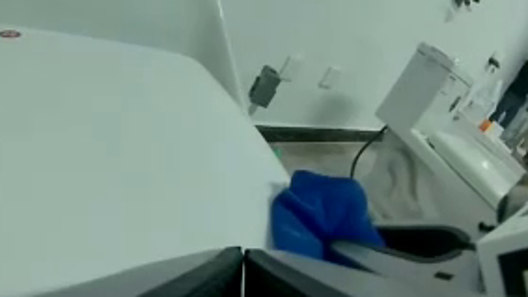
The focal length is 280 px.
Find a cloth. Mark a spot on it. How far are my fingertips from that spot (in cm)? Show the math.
Where the fingertips would meet: at (258, 240), depth ≈ 11.0 cm
Cloth: at (319, 219), depth ≈ 19.5 cm
Forward = object depth - fingertip depth = 19.5 - 11.0 = 8.5 cm
Right of the fingertips ≈ 5.2 cm
Down from the fingertips ≈ 2.6 cm
Straight-line distance = sqrt(forward^2 + right^2 + down^2) = sqrt(8.5^2 + 5.2^2 + 2.6^2) = 10.3 cm
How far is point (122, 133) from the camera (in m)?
0.221
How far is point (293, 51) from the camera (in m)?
0.959
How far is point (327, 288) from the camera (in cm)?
7.2
